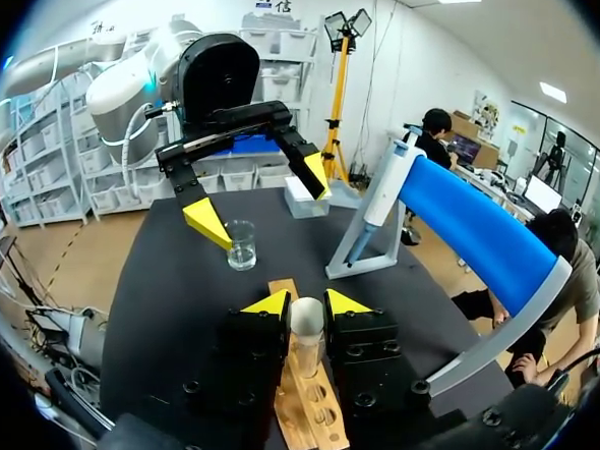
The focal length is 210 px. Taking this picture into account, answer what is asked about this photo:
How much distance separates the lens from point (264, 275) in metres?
0.41

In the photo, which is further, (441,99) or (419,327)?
(441,99)

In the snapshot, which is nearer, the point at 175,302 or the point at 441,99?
the point at 175,302

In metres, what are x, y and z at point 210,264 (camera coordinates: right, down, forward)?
(-0.190, 0.084, 0.421)

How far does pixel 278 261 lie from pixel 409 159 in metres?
0.32

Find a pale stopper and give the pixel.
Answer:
[306, 318]

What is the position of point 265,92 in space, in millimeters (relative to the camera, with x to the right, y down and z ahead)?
(-282, -1051, 1463)

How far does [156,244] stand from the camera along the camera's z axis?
0.44m

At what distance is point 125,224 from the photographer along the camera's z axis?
62.92 inches

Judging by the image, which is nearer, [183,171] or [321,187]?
[183,171]

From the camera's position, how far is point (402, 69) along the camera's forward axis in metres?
1.97

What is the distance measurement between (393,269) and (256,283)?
0.956 ft

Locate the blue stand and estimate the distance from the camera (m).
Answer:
(477,236), 0.162 m

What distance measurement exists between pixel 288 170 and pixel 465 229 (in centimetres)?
204.6

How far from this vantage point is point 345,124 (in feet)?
7.50

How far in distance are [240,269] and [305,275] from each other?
130 mm

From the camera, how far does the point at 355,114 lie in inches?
87.98

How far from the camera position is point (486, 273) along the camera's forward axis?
0.479 feet

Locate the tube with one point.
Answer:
[304, 361]

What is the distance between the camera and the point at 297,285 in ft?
1.30

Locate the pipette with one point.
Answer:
(384, 185)
